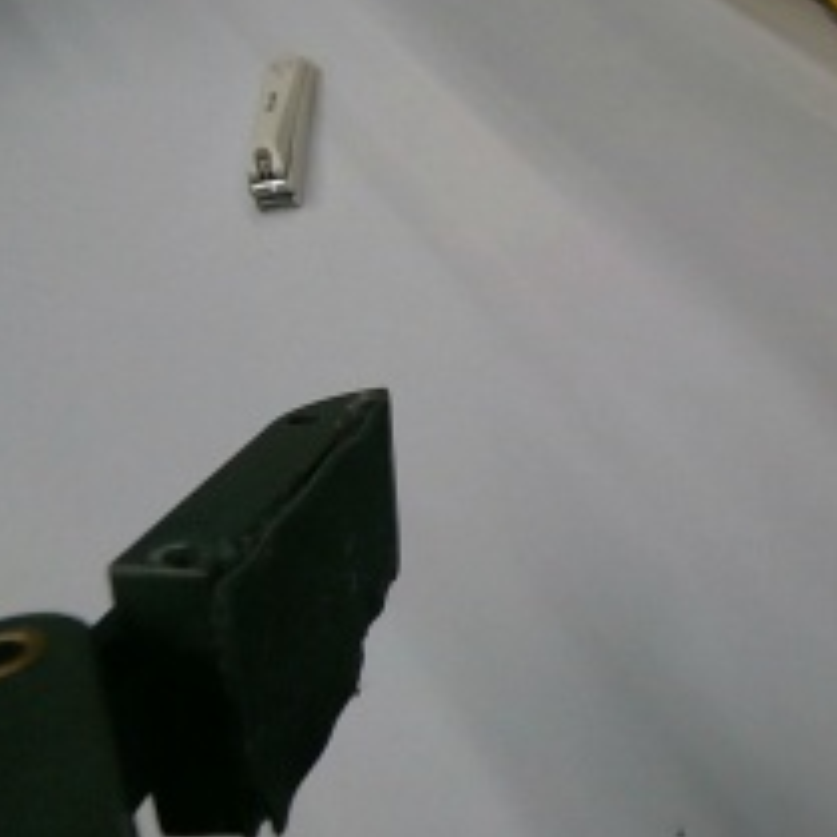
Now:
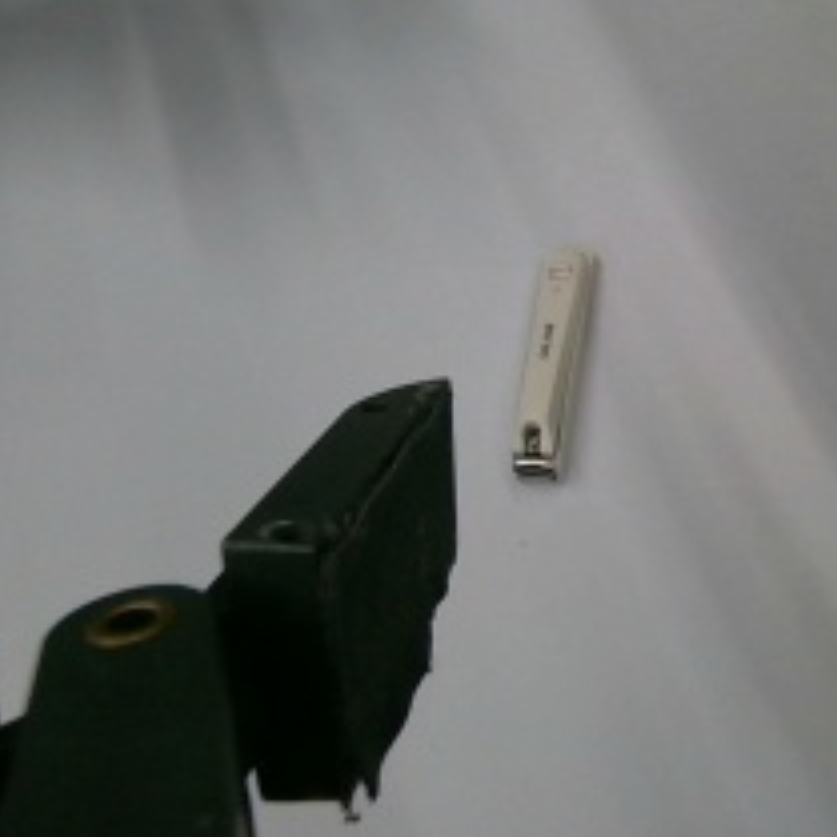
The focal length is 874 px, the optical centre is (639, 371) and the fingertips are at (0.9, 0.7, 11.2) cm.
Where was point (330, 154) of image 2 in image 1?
[66, 33]
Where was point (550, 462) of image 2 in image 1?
[282, 180]
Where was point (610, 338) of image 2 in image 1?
[334, 115]
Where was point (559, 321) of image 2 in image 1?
[282, 92]
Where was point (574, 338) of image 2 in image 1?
[298, 106]
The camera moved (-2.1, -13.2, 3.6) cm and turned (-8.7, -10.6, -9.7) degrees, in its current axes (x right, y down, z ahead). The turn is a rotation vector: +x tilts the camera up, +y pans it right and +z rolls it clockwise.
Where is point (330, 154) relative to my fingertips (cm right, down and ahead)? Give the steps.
Match in image 1: (66, 33)
Lens distortion: small
Corrected for the turn = (66, 33) rotated by (8.7, 10.6, 9.7) degrees = (312, -169)
Shift in y = -169 − 154 = -323 px
Pixels from centre = -169 − 371 = -540 px
Depth = (focal length × move down − pixels from centre × move ahead) / shift = (874 × (-13.2) − (-540) × 3.6) / (-323) = (-11536.8 − (-1944)) / (-323) = -9592.8 / (-323) = 29.7 cm
Right of the camera = (x − centre x) × depth / focal length = (330 − 639) × 29.7 / 874 = -10.5 cm
Down from the camera = (y − centre y) × depth / focal length = (154 − 371) × 29.7 / 874 = -7.4 cm
From the fingertips = (right, down, depth) − fingertips = (-10.5, -7.4, 29.7) − (0.9, 0.7, 11.2) = (-11.4, -8.1, 18.5) cm
Between the fingers? no
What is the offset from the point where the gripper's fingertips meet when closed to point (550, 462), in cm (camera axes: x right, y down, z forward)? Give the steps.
Match in image 1: (282, 180)
Lens distortion: small
Corrected for the turn = (282, 180) rotated by (8.7, 10.6, 9.7) degrees = (494, 5)
Shift in y = 5 − 462 = -457 px
Pixels from centre = 5 − 371 = -366 px
Depth = (focal length × move down − pixels from centre × move ahead) / shift = (874 × (-13.2) − (-366) × 3.6) / (-457) = (-11536.8 − (-1317.6)) / (-457) = -10219.2 / (-457) = 22.4 cm
Right of the camera = (x − centre x) × depth / focal length = (550 − 639) × 22.4 / 874 = -2.3 cm
Down from the camera = (y − centre y) × depth / focal length = (462 − 371) × 22.4 / 874 = 2.3 cm
From the fingertips = (right, down, depth) − fingertips = (-2.3, 2.3, 22.4) − (0.9, 0.7, 11.2) = (-3.2, 1.6, 11.2) cm
Between the fingers? no
